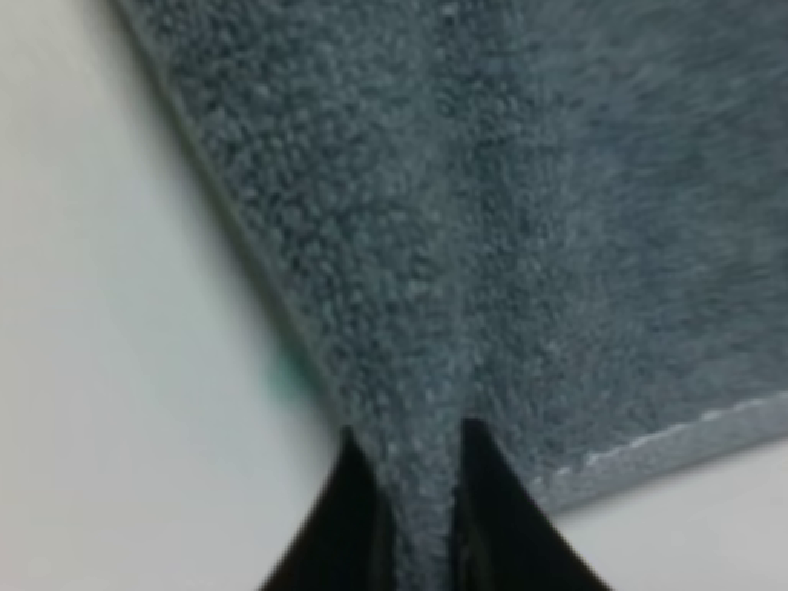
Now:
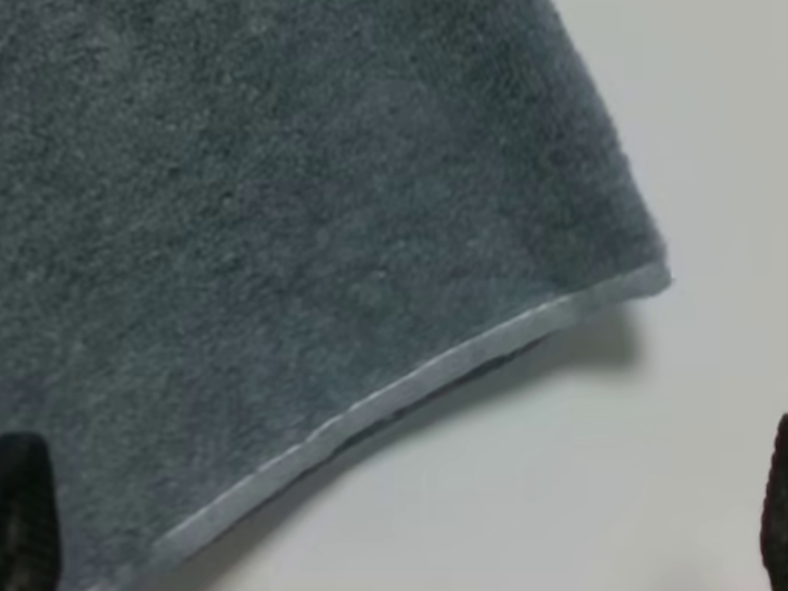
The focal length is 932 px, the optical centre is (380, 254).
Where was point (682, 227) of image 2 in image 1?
out of view
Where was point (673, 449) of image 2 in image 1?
out of view
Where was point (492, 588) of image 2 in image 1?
out of view
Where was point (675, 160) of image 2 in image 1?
out of view
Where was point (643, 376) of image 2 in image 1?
out of view
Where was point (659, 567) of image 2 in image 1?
out of view
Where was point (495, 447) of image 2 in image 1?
out of view
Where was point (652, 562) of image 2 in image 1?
out of view
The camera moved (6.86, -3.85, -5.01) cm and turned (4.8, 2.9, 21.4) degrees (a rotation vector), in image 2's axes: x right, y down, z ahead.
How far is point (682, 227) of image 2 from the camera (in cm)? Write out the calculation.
In image 1: out of view, so can't triangulate
Depth by eye ≈ 20.2 cm
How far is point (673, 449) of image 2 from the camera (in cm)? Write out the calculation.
In image 1: out of view, so can't triangulate
Depth by eye ≈ 19.9 cm
